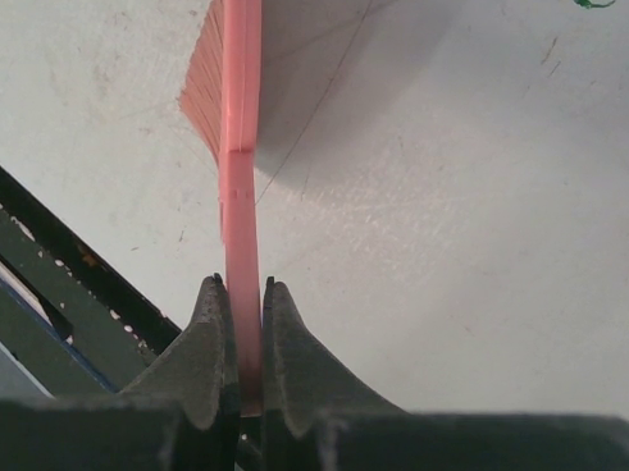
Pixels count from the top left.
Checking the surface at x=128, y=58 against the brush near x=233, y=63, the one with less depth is the brush near x=233, y=63.
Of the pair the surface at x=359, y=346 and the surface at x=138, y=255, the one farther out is the surface at x=138, y=255.
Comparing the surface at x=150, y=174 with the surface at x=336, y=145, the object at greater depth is the surface at x=150, y=174.
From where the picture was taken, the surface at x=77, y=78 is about 29.7 cm away.
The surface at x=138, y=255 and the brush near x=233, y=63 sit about 19.7 cm from each other.
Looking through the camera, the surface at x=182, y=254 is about 31.0 cm away.
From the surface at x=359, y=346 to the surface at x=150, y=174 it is 14.5 cm.
